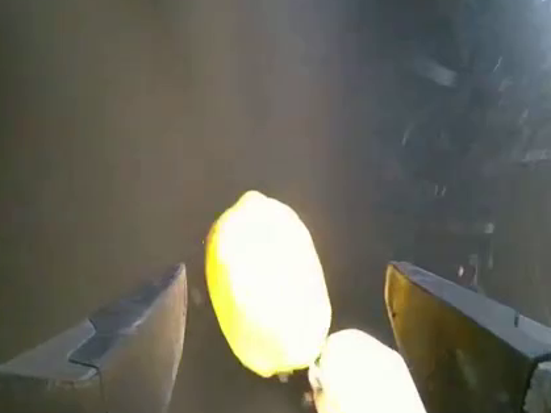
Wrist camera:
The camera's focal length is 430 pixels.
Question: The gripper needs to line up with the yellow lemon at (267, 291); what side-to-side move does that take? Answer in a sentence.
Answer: The left/right displacement of the yellow lemon at (267, 291) relative to the tool tip is 6 mm to the left.

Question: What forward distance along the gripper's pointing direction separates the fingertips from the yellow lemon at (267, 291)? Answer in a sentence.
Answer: The gripper's remaining advance to be level with the yellow lemon at (267, 291) is 33 mm.

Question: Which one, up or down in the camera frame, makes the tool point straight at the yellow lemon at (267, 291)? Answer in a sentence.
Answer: For the jaws to point directly at the yellow lemon at (267, 291), the camera frame direction is down.

